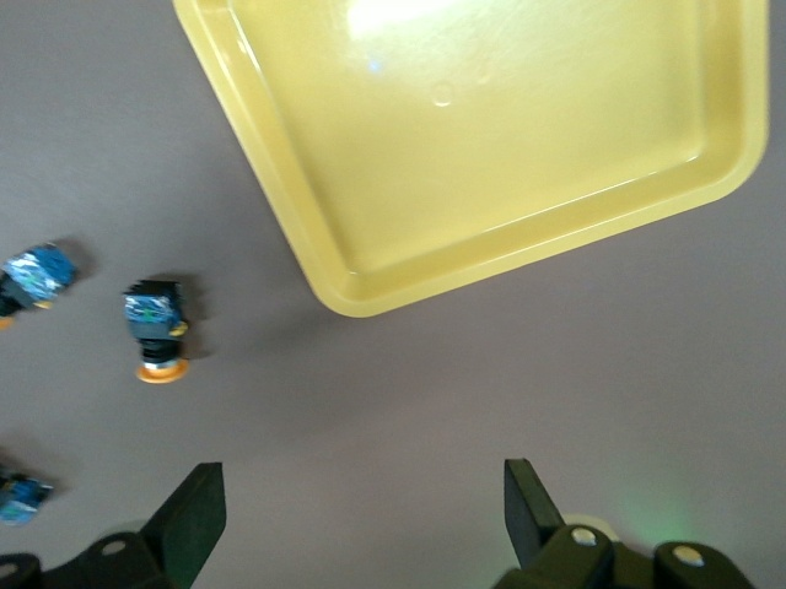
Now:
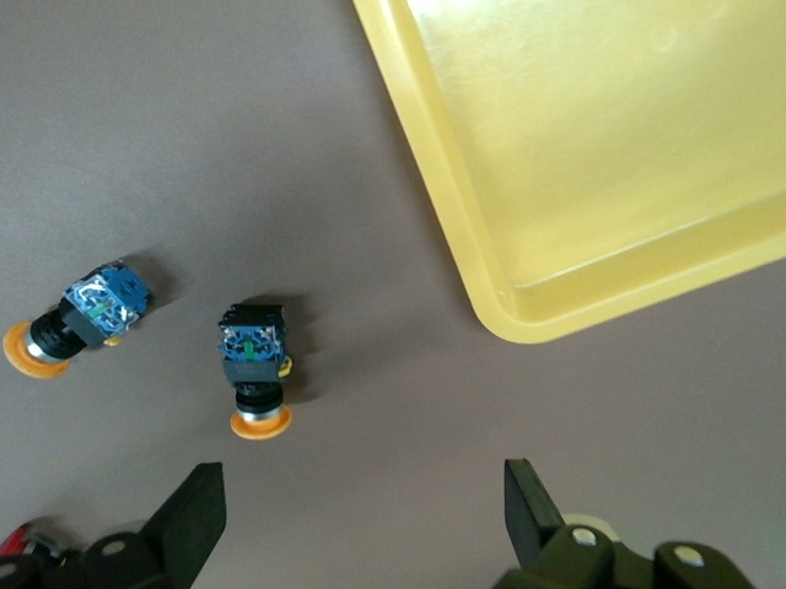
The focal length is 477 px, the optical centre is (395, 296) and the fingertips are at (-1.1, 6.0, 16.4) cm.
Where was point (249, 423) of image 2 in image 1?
[151, 371]
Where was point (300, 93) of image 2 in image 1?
[179, 125]
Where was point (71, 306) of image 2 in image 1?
[7, 276]
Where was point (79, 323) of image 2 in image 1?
[14, 289]
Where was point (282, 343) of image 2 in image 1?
[177, 310]
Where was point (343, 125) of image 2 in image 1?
[211, 149]
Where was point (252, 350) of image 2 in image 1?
[149, 314]
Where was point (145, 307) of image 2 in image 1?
[69, 279]
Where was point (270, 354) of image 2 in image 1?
[163, 317]
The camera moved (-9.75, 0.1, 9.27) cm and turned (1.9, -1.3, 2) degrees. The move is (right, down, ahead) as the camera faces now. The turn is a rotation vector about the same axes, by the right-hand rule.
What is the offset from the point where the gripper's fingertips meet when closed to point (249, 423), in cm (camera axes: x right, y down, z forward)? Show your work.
Same point in image 1: (151, 371)
Lens distortion: small
With the camera's turn undone = (151, 371) rotated by (-1.9, 1.3, -2) degrees = (166, 395)
Parallax in x = 166 - 249 = -83 px
Pixels from centre = 166 - 395 = -229 px
Depth = (focal length * move right - pixels from centre * move ahead) / parallax = (477 * (-9.75) - (-229) * 9.27) / (-83) = (-4650.75 - (-2122.83)) / (-83) = -2527.92 / (-83) = 30.5 cm
Right of the camera = (x - centre x) * depth / focal length = (249 - 395) * 30.5 / 477 = -9.3 cm
Down from the camera = (y - centre y) * depth / focal length = (423 - 296) * 30.5 / 477 = 8.1 cm
From the fingertips = (right, down, depth) - fingertips = (-9.3, 8.1, 30.5) - (-1.1, 6.0, 16.4) = (-8.2, 2.1, 14.1) cm
Would the fingertips close on that exact spot? no
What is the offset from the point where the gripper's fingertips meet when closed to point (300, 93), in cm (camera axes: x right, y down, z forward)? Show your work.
Same point in image 1: (179, 125)
Lens distortion: small
With the camera's turn undone = (179, 125) rotated by (-1.9, 1.3, -2) degrees = (189, 152)
Parallax in x = 189 - 300 = -111 px
Pixels from centre = 189 - 395 = -206 px
Depth = (focal length * move right - pixels from centre * move ahead) / parallax = (477 * (-9.75) - (-206) * 9.27) / (-111) = (-4650.75 - (-1909.62)) / (-111) = -2741.13 / (-111) = 24.7 cm
Right of the camera = (x - centre x) * depth / focal length = (300 - 395) * 24.7 / 477 = -4.9 cm
Down from the camera = (y - centre y) * depth / focal length = (93 - 296) * 24.7 / 477 = -10.5 cm
From the fingertips = (right, down, depth) - fingertips = (-4.9, -10.5, 24.7) - (-1.1, 6.0, 16.4) = (-3.8, -16.5, 8.3) cm
Would the fingertips close on that exact spot? no
